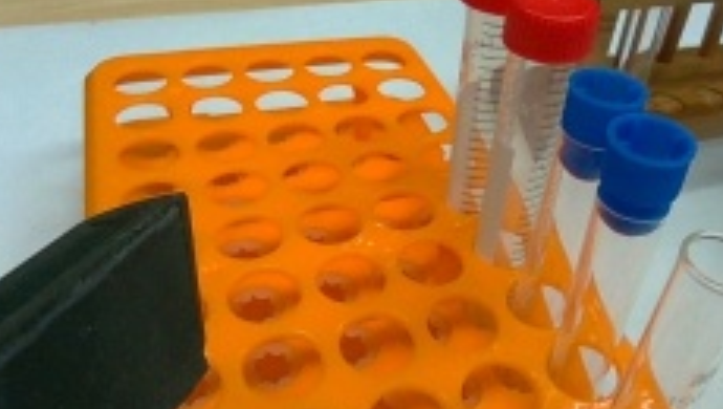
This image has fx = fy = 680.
Prompt: Of pixel (655, 278) and pixel (177, 36), which lies nearer to the camera?
Response: Pixel (655, 278)

Prompt: How far away from the viewer does pixel (466, 231) sit?
Response: 19.9 cm

Prompt: Camera-to-pixel (407, 36) range?
Response: 39.9 cm

Prompt: How far is pixel (655, 278) from pixel (466, 231)?
Response: 10.1 cm

